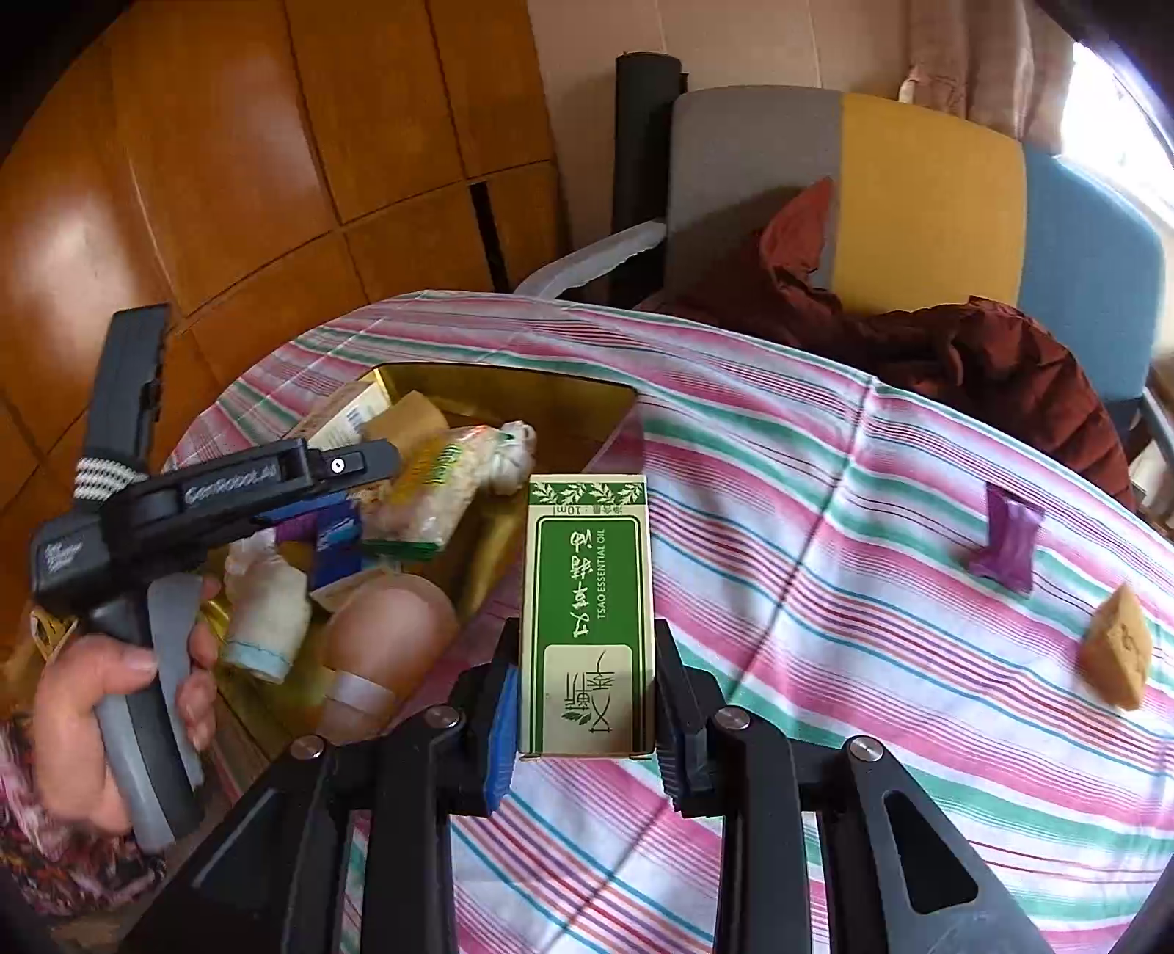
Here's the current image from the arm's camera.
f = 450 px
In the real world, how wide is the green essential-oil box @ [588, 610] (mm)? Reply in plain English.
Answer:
30 mm or so.
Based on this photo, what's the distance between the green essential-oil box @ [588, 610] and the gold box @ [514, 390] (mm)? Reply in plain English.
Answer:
About 252 mm, straight-line.
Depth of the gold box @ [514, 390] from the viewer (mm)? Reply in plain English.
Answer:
I'd estimate 321 mm.
